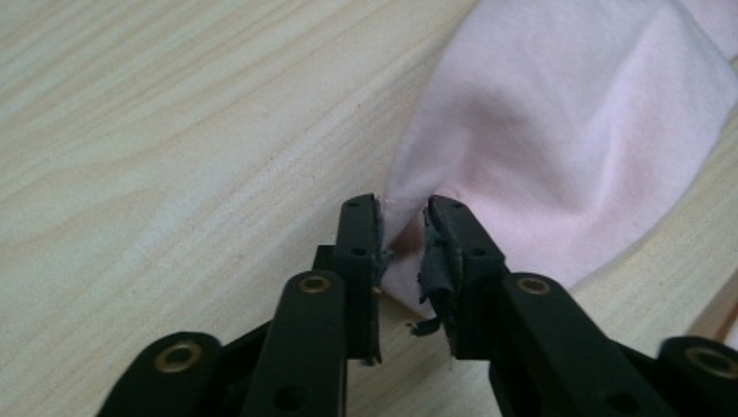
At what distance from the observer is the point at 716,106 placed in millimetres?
102

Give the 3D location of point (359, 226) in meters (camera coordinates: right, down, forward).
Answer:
(-0.002, 0.004, 0.081)

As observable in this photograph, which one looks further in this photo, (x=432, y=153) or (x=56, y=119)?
(x=56, y=119)

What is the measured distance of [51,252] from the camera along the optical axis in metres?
0.11

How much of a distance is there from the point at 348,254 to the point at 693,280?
0.357 feet

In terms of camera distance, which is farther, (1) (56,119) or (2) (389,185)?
(1) (56,119)

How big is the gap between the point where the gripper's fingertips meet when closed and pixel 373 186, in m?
0.02

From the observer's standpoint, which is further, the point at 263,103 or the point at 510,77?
the point at 263,103

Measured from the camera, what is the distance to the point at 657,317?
4.30 inches

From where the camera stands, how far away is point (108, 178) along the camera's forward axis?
0.12 m

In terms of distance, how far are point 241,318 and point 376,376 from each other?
1.67 inches

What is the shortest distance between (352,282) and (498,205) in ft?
0.16

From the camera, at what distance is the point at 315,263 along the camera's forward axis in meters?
0.08

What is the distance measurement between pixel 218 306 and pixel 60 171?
2.70 inches

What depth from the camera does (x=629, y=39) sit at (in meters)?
0.12

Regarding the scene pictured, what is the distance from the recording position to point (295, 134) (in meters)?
0.12

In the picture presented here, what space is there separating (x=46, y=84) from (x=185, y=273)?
0.272 feet

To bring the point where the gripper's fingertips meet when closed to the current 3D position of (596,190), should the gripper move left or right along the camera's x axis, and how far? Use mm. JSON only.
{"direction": "right", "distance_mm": 50}

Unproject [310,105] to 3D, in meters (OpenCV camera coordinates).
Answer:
(-0.019, -0.034, 0.125)

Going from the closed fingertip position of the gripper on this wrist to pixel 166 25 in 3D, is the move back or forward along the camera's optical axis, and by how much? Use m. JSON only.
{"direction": "forward", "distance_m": 0.018}

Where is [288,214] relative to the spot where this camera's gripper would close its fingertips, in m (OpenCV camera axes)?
(-0.035, -0.006, 0.003)

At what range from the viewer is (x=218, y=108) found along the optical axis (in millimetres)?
125

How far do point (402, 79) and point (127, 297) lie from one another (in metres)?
0.11

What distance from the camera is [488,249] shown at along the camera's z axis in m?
0.07

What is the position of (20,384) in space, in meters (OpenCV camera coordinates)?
(-0.098, 0.049, 0.106)
